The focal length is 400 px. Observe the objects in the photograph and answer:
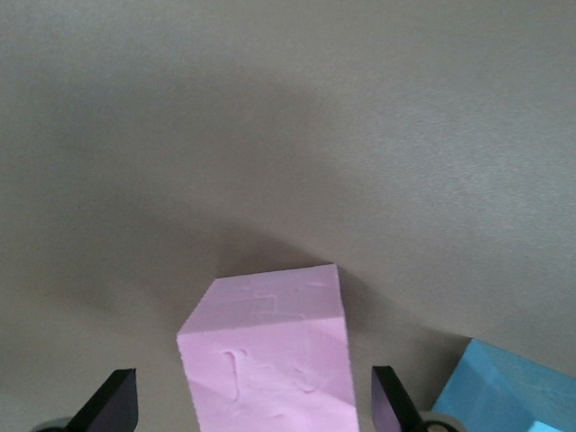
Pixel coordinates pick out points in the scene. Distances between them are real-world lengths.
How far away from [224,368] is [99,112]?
131 mm

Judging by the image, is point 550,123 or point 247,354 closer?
point 247,354

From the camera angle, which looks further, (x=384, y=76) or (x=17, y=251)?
(x=17, y=251)

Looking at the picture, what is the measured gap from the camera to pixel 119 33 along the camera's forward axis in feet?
0.588

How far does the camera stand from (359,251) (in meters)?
0.193

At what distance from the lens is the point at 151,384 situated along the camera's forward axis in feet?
0.704

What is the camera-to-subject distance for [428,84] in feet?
0.575

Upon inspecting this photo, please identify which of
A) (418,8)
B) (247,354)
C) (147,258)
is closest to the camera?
(247,354)

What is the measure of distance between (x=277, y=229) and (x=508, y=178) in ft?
0.353

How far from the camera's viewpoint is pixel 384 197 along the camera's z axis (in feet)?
0.612

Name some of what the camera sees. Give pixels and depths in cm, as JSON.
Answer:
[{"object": "pink block", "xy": [270, 364], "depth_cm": 14.1}]

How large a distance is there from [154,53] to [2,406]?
0.216 meters

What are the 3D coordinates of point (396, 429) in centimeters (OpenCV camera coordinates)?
(3.2, 6.3, 11.5)

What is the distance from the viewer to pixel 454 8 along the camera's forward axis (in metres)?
0.168

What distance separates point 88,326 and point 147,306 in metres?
0.036

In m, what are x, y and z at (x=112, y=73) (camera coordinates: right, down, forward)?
(-0.081, -0.065, 0.183)

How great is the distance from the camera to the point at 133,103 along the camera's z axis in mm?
185

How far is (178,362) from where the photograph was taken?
21.1cm
